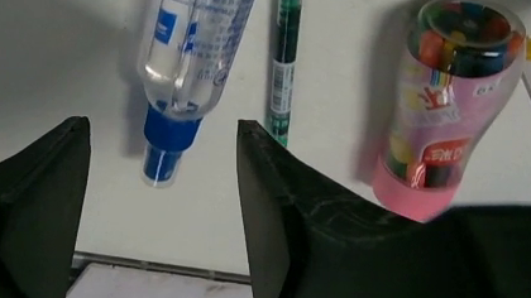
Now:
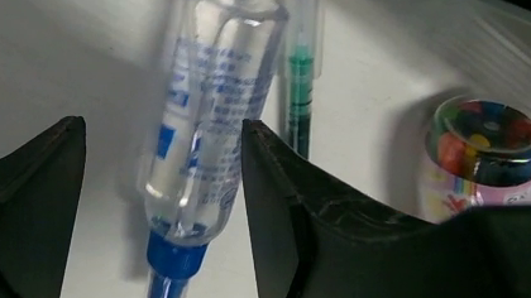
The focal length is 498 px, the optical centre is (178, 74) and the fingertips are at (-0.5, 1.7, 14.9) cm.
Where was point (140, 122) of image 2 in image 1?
[141, 6]
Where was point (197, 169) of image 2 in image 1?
[194, 47]
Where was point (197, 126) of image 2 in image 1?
[195, 7]
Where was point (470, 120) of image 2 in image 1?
[451, 19]
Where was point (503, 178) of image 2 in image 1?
[476, 70]
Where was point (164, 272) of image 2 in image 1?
[160, 145]
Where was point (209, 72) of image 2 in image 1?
out of view
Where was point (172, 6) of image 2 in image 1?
out of view
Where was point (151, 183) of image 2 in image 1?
[149, 64]
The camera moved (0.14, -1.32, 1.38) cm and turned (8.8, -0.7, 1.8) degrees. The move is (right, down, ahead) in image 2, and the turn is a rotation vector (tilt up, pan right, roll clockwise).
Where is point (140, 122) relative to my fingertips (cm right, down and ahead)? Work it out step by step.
In image 1: (141, 6)
Lens distortion: small
With the camera's turn undone = (141, 6) rotated by (-8.8, 0.7, -1.8) degrees = (147, 84)
Disparity in y = 84 - 122 = -38 px
Pixels from centre = 84 - 74 = 10 px
Depth = (focal length × move down - pixels from centre × move ahead) / disparity = (498 × (-1.32) - 10 × 1.38) / (-38) = (-657.36 - 13.8) / (-38) = -671.16 / (-38) = 17.7 cm
Right of the camera = (x - centre x) × depth / focal length = (140 - 178) × 17.7 / 498 = -1.4 cm
Down from the camera = (y - centre y) × depth / focal length = (122 - 74) × 17.7 / 498 = 1.7 cm
From the fingertips = (right, down, depth) - fingertips = (-1.4, 1.7, 17.7) - (-0.5, 1.7, 14.9) = (-0.9, 0.0, 2.8) cm
Between the fingers? no
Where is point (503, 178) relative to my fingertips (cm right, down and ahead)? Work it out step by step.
In image 1: (476, 70)
Lens distortion: small
With the camera's turn undone = (476, 70) rotated by (-8.8, 0.7, -1.8) degrees = (488, 138)
Disparity in y = 138 - 178 = -40 px
Pixels from centre = 138 - 74 = 64 px
Depth = (focal length × move down - pixels from centre × move ahead) / disparity = (498 × (-1.32) - 64 × 1.38) / (-40) = (-657.36 - 88.32) / (-40) = -745.68 / (-40) = 18.6 cm
Right of the camera ≈ 12.3 cm
Down from the camera ≈ 4.0 cm
From the fingertips = (right, down, depth) - fingertips = (12.3, 4.0, 18.6) - (-0.5, 1.7, 14.9) = (12.8, 2.3, 3.7) cm
Between the fingers? no
